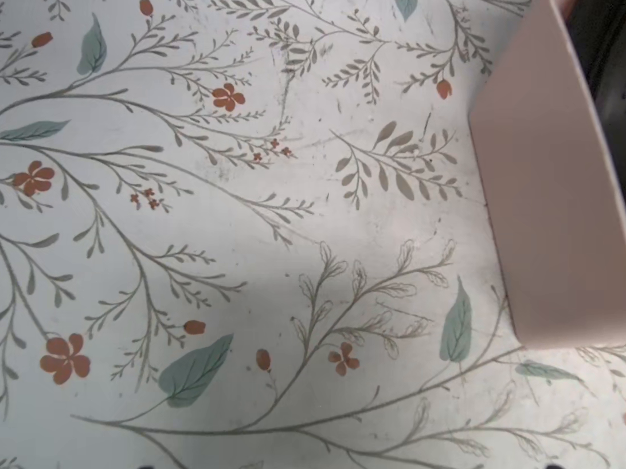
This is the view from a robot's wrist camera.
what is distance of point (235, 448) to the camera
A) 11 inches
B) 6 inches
B) 6 inches

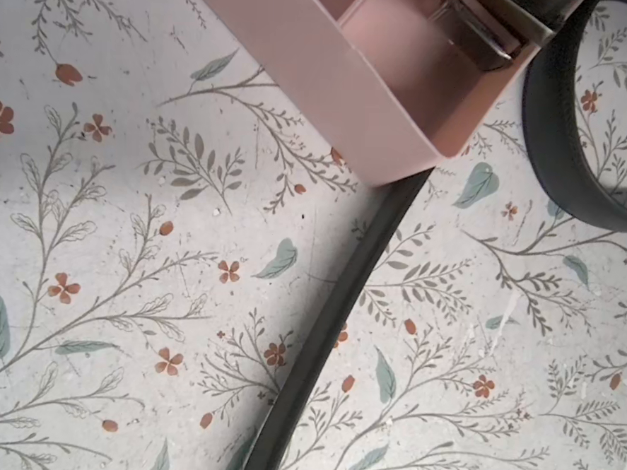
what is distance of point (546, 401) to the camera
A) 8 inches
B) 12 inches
B) 12 inches

